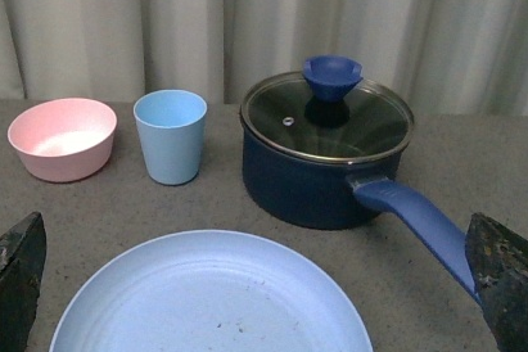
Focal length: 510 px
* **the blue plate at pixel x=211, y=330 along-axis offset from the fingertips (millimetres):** 182
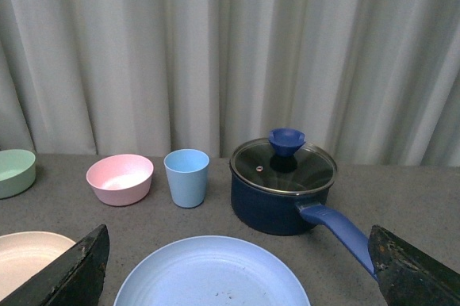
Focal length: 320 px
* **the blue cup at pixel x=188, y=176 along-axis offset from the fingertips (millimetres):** 359
